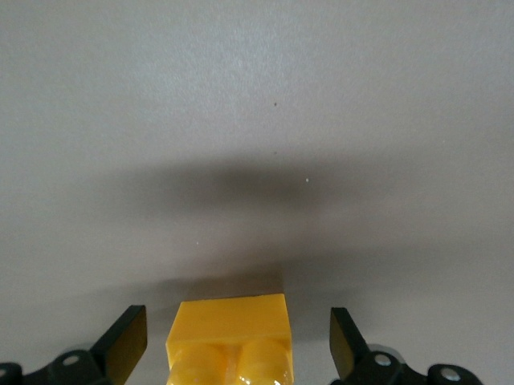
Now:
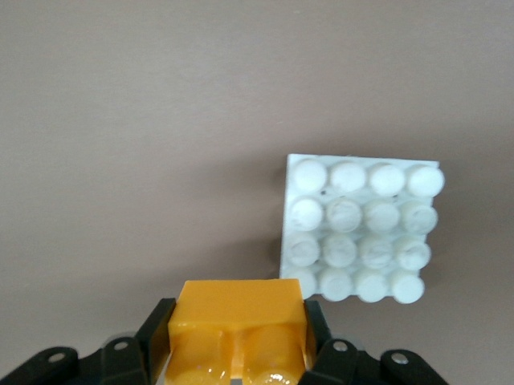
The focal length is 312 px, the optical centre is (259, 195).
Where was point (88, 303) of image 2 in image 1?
[395, 219]
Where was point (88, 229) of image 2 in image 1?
[434, 86]
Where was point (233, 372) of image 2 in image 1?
moved
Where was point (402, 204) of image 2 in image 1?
out of view
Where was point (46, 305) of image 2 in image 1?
[325, 219]
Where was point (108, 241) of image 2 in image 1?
[459, 109]
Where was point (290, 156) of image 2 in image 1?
out of view
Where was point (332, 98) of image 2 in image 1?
out of view
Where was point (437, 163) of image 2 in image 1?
out of view
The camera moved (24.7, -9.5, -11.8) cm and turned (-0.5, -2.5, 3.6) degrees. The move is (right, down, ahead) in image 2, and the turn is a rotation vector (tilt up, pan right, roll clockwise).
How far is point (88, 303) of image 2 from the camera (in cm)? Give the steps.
In image 1: (395, 219)
Lens distortion: small
With the camera's turn undone = (395, 219) rotated by (0.5, 2.5, -3.6) degrees = (413, 208)
Disparity in x = 413 − 88 = 325 px
Pixels from centre = 413 − 259 = 154 px
Depth = (focal length × move right − pixels from centre × move ahead) / disparity = (312 × 24.7 − 154 × (-11.8)) / 325 = (7706.4 − (-1817.2)) / 325 = 9523.6 / 325 = 29.3 cm
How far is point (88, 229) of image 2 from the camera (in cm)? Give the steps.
In image 1: (434, 86)
Lens distortion: small
With the camera's turn undone = (434, 86) rotated by (0.5, 2.5, -3.6) degrees = (445, 69)
Disparity in x = 445 − 88 = 357 px
Pixels from centre = 445 − 259 = 186 px
Depth = (focal length × move right − pixels from centre × move ahead) / disparity = (312 × 24.7 − 186 × (-11.8)) / 357 = (7706.4 − (-2194.8)) / 357 = 9901.2 / 357 = 27.7 cm
